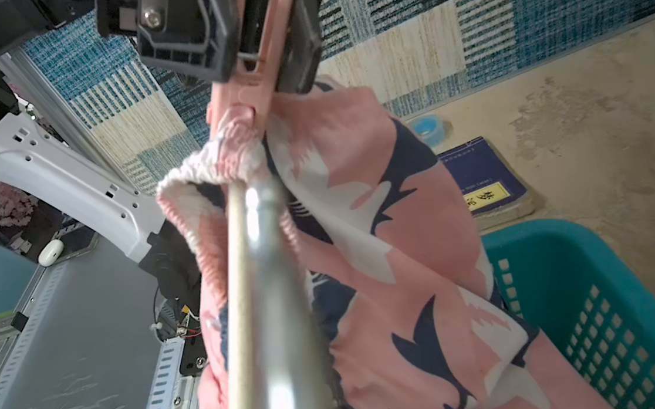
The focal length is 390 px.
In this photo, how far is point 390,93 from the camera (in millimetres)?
721

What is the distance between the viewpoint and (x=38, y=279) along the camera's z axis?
0.772m

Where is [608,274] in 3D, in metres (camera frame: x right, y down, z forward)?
(0.168, 0.042, 0.288)

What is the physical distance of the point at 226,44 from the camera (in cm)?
13.0

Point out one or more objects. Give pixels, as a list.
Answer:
- pink clothespin [249,95]

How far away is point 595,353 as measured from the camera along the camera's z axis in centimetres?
31.5

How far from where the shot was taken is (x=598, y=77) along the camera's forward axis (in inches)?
22.52

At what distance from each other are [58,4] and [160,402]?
419mm

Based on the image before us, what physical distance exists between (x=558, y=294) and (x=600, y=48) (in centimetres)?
40.4

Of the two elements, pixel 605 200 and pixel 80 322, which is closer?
pixel 605 200

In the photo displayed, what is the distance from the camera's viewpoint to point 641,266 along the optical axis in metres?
0.398

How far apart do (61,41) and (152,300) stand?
436 millimetres

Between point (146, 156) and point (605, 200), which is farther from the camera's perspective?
point (146, 156)

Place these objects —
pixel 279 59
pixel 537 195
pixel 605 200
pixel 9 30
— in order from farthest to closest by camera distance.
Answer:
pixel 537 195
pixel 605 200
pixel 9 30
pixel 279 59

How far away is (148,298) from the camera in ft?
1.951

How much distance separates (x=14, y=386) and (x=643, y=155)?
0.901 m

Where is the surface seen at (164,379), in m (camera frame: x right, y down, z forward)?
(-0.215, 0.215, 0.478)

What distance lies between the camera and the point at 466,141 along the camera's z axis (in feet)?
1.889
